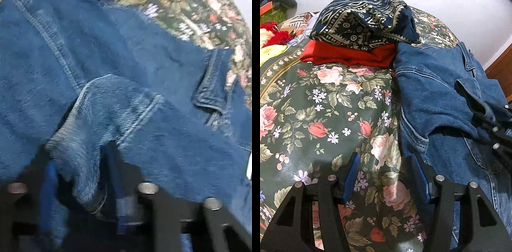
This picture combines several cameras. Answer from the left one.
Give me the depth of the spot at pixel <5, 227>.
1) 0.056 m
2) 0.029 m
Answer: 1
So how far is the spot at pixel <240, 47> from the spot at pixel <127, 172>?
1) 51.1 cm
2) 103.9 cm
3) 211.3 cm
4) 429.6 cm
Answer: 1
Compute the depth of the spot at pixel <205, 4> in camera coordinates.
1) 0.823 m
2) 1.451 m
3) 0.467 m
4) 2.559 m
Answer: 3
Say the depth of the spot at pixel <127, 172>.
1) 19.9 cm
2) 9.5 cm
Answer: 2
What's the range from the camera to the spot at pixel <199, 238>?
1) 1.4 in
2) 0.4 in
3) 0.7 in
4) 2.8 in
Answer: 4
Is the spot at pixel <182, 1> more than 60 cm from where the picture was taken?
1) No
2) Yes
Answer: 1
